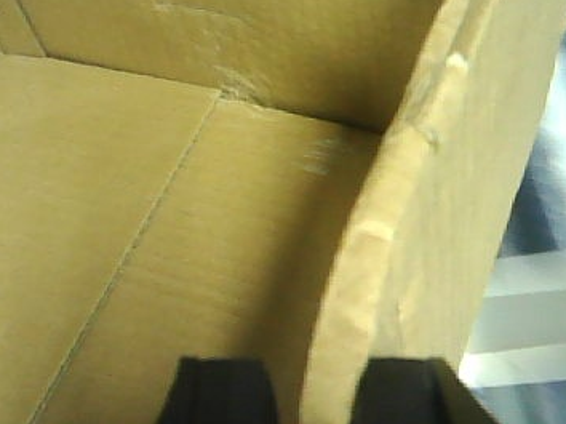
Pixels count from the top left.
The point at (181, 292) sits 33.0 cm from the camera.
From the lens, the point at (147, 34) is about 38.6 cm away.
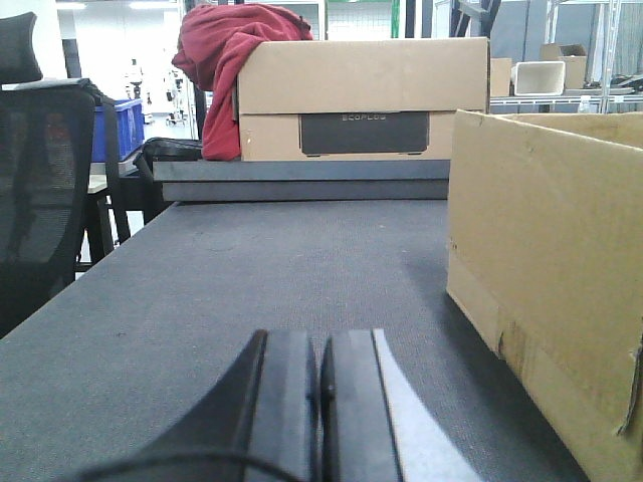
The point at (170, 449) sits 6.6 cm from the camera.
From the lens, the point at (183, 285) is about 59.3 cm away.
